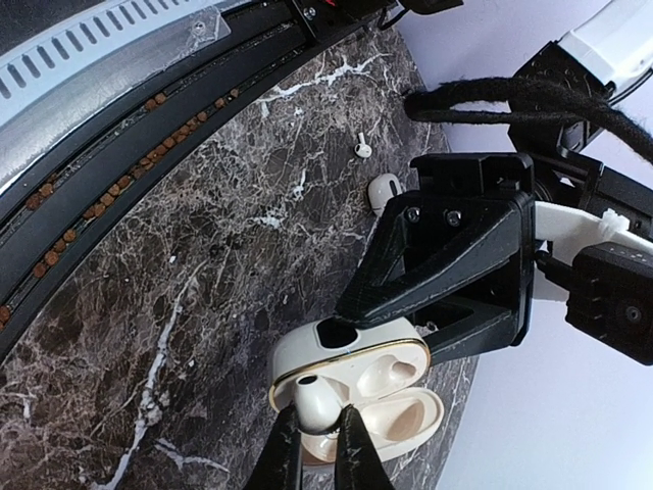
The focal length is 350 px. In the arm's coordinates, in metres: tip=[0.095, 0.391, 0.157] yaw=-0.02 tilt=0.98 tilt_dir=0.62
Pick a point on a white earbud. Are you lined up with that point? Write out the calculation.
White earbud: pixel (318, 403)
Going straight down, the gripper lands at: (280, 409)
Offset right in the picture: about -0.004 m
Offset up in the picture: about 0.009 m
Picture right, in the arm's axes = (cos(yaw), sin(yaw)) = (cos(-0.02), sin(-0.02)) = (1.000, -0.020)
Picture up, in the arm's axes = (-sin(yaw), cos(yaw)) = (0.020, 1.000)
Move = offset right * picture right + offset up * picture up = -0.004 * (1.000, -0.020) + 0.009 * (0.020, 1.000) = (-0.004, 0.009) m
New position = tip + move = (0.095, 0.391) + (-0.004, 0.009) = (0.091, 0.400) m
Distance to move = sqrt((-0.004)^2 + 0.009^2) = 0.010 m
Lined up (within 0.02 m)? 0.010 < 0.02, so yes
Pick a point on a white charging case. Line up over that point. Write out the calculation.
White charging case: pixel (372, 372)
Going straight down, the gripper lands at: (280, 409)
Offset right in the picture: about 0.019 m
Offset up in the picture: about 0.013 m
Picture right, in the arm's axes = (cos(yaw), sin(yaw)) = (cos(-0.02), sin(-0.02)) = (1.000, -0.020)
Picture up, in the arm's axes = (-sin(yaw), cos(yaw)) = (0.020, 1.000)
Move = offset right * picture right + offset up * picture up = 0.019 * (1.000, -0.020) + 0.013 * (0.020, 1.000) = (0.019, 0.013) m
New position = tip + move = (0.095, 0.391) + (0.019, 0.013) = (0.114, 0.404) m
Distance to move = sqrt(0.019^2 + 0.013^2) = 0.023 m
Lined up already (within 0.02 m)? 0.023 >= 0.02, so no
